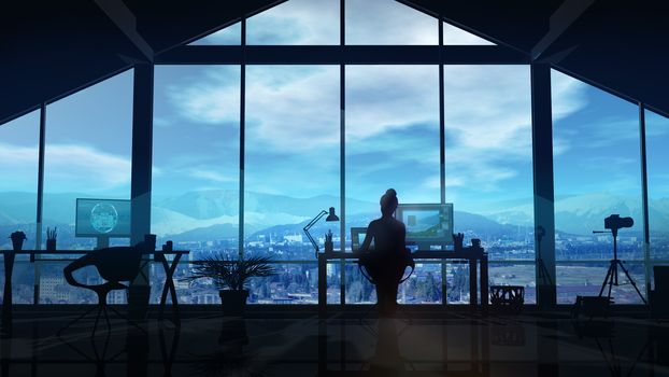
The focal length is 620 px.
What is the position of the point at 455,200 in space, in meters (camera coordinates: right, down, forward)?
(1.66, 0.17, 8.45)

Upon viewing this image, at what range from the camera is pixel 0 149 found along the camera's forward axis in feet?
27.8

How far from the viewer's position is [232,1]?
8.68m

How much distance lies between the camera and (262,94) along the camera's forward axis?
862cm

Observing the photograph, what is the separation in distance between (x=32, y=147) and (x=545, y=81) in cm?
721

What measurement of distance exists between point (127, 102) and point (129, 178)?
1074 mm

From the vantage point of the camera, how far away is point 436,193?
846 centimetres

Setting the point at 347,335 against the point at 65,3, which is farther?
the point at 65,3

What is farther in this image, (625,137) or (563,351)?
(625,137)

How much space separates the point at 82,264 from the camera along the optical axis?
5.68 metres

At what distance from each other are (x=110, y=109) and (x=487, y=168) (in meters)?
5.33

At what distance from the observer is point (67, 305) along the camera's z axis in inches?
327

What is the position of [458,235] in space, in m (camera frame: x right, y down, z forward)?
(1.54, 0.58, 7.63)

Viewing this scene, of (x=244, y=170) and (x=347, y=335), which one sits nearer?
(x=347, y=335)

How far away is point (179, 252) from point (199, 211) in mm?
1650

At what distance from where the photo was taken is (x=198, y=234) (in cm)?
847

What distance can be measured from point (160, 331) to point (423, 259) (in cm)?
328

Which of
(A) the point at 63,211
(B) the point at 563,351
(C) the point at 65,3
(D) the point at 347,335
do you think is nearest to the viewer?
(B) the point at 563,351

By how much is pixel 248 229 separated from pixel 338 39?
116 inches

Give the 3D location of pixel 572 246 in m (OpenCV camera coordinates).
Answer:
(3.24, 0.78, 8.38)

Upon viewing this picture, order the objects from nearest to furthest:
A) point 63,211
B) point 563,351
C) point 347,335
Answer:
point 563,351
point 347,335
point 63,211

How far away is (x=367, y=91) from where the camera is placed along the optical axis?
862cm

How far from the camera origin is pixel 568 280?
829 cm
